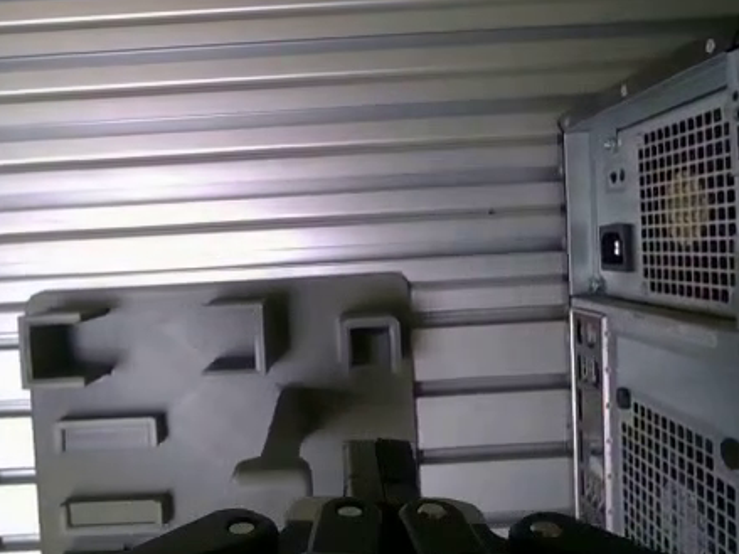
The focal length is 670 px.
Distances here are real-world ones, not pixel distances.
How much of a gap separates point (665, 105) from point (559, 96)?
0.317 ft

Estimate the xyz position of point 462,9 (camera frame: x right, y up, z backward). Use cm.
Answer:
(5.1, 15.0, -37.1)

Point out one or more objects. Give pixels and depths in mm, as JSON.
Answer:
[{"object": "power socket", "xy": [616, 248], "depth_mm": 343}, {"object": "tray", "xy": [172, 374], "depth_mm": 368}]

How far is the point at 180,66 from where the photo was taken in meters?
0.366

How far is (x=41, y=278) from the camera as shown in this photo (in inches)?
14.50

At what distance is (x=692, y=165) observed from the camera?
273mm

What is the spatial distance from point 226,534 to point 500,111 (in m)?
0.315

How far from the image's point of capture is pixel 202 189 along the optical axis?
370mm

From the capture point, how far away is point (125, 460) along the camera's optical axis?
14.47 inches

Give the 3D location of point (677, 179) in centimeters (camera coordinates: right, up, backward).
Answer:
(12.8, 4.1, -28.5)

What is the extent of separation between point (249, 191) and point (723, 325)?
24.1 cm

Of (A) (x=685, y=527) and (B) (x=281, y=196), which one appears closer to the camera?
(A) (x=685, y=527)

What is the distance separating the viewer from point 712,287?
0.842 feet

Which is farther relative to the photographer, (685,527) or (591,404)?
(591,404)

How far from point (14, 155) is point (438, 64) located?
0.247 metres

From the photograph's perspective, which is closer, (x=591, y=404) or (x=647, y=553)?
(x=647, y=553)

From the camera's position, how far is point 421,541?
109mm

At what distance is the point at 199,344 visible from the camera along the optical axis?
1.207 ft
